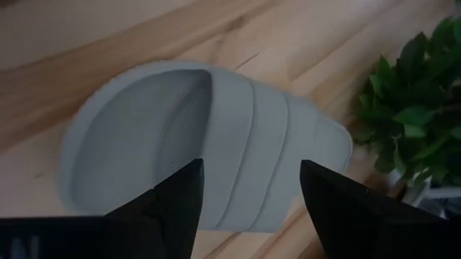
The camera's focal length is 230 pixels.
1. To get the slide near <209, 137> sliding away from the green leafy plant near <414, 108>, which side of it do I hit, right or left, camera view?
Right
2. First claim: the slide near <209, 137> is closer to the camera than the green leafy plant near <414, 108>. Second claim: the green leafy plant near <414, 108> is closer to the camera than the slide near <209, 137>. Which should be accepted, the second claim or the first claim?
The first claim
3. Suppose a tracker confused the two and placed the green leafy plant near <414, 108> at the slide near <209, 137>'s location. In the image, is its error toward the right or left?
Left
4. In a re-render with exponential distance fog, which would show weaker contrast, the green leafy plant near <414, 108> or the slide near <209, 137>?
The green leafy plant
